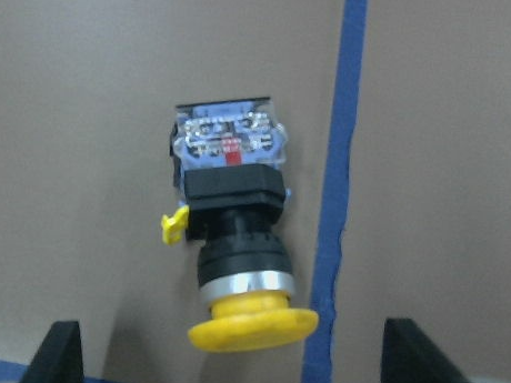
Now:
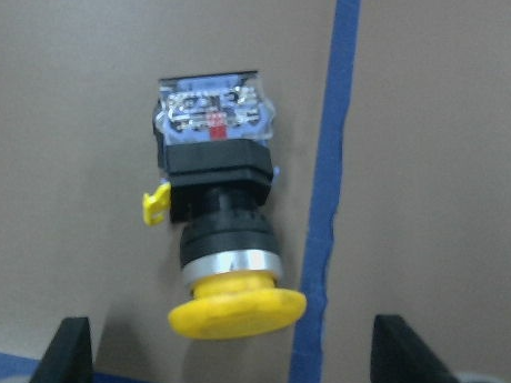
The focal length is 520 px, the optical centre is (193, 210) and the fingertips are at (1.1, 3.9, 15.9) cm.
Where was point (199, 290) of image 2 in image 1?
[217, 308]
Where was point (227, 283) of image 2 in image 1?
[244, 303]
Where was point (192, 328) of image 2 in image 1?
[211, 344]
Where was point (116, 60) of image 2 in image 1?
[130, 81]
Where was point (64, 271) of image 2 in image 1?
[85, 287]
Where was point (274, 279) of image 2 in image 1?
[288, 297]
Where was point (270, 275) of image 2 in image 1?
[284, 295]
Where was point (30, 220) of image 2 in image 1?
[51, 237]
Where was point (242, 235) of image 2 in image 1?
[258, 257]
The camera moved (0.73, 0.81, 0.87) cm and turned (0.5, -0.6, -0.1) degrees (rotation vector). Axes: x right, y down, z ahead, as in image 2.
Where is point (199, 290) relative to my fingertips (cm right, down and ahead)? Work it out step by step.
Match in image 1: (217, 308)
Lens distortion: small
Without the rotation = (217, 308) rotated by (-0.5, 0.6, 0.1) degrees = (222, 313)
Disparity in x = 222 − 199 = 23 px
Pixels from centre = 222 − 193 = 29 px
Depth = (focal length × move right − pixels from centre × move ahead) / disparity = (520 × 0.73 − 29 × 0.87) / 23 = (379.6 − 25.23) / 23 = 354.37 / 23 = 15.4 cm
Right of the camera = (x − centre x) × depth / focal length = (199 − 193) × 15.4 / 520 = 0.2 cm
Down from the camera = (y − centre y) × depth / focal length = (290 − 210) × 15.4 / 520 = 2.4 cm
From the fingertips = (right, down, depth) − fingertips = (0.2, 2.4, 15.4) − (1.1, 3.9, 15.9) = (-0.9, -1.5, -0.5) cm
Between the fingers? maybe
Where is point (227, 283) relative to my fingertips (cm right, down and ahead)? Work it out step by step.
Match in image 1: (244, 303)
Lens distortion: small
Without the rotation = (244, 303) rotated by (-0.5, 0.6, 0.1) degrees = (249, 308)
Disparity in y = 308 − 283 = 25 px
Pixels from centre = 308 − 210 = 98 px
Depth = (focal length × move down − pixels from centre × move ahead) / disparity = (520 × 0.81 − 98 × 0.87) / 25 = (421.2 − 85.26) / 25 = 335.94 / 25 = 13.4 cm
Right of the camera = (x − centre x) × depth / focal length = (227 − 193) × 13.4 / 520 = 0.9 cm
Down from the camera = (y − centre y) × depth / focal length = (283 − 210) × 13.4 / 520 = 1.9 cm
From the fingertips = (right, down, depth) − fingertips = (0.9, 1.9, 13.4) − (1.1, 3.9, 15.9) = (-0.2, -2.0, -2.5) cm
Between the fingers? no
